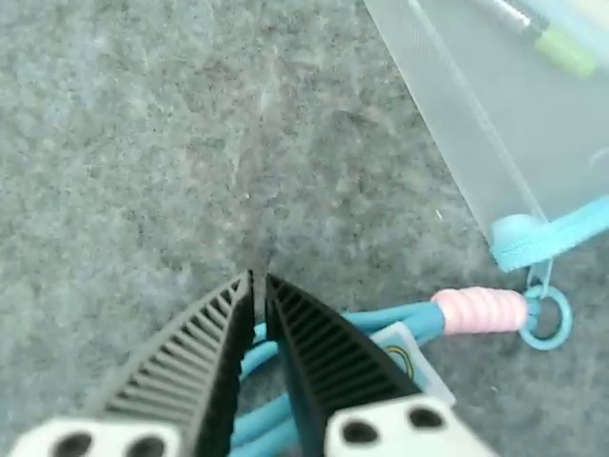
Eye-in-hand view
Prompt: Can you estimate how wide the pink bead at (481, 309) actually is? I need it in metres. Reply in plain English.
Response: The pink bead at (481, 309) is approximately 0.015 metres in width.

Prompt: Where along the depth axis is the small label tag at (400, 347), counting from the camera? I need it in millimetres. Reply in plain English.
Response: Relative to the camera, the small label tag at (400, 347) sits at a depth of 123 millimetres.

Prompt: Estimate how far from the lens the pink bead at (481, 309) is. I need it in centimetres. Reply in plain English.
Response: The pink bead at (481, 309) is at a depth of 14.2 centimetres.

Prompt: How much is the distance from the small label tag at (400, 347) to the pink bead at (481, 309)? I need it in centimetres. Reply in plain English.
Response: The distance from the small label tag at (400, 347) to the pink bead at (481, 309) is 3.7 centimetres.

